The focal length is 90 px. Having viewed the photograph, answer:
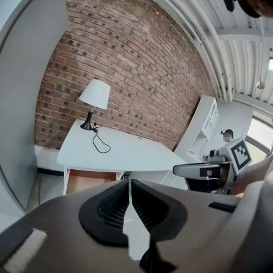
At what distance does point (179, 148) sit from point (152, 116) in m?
0.97

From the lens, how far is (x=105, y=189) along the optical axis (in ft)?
0.24

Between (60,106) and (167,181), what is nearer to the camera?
(60,106)

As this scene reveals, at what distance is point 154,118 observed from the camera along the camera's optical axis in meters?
1.19

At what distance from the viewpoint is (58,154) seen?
0.27m

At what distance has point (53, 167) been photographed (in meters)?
0.72

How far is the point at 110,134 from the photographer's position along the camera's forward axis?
2.515 ft

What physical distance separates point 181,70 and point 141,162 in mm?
1392

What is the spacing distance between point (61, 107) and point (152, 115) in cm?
104.8

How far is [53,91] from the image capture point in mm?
512

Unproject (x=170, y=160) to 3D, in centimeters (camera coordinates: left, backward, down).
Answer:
(-34.0, -84.1, 23.8)

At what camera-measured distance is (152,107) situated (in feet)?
3.58

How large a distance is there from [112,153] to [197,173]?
42.4cm

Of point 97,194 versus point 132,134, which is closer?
point 97,194

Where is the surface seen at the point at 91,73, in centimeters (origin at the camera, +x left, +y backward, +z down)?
(38.8, -61.5, -55.9)

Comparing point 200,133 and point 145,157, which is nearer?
point 145,157

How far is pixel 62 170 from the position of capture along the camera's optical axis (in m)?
0.79
